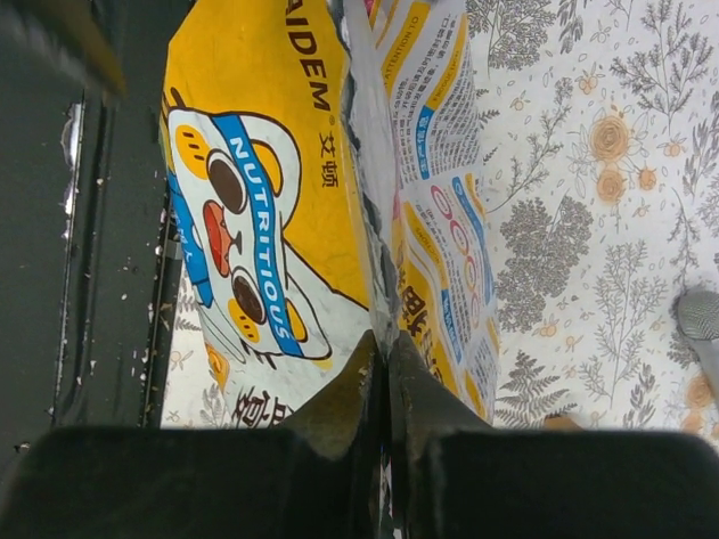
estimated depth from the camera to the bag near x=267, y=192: 17.4 cm.
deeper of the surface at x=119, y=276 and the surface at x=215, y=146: The surface at x=119, y=276.
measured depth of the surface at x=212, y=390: 40.2 cm.
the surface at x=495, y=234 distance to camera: 42.2 cm.
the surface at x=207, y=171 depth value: 19.3 cm.
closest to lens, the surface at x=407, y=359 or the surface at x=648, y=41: The surface at x=407, y=359.
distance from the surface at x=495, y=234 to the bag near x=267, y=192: 28.9 cm.
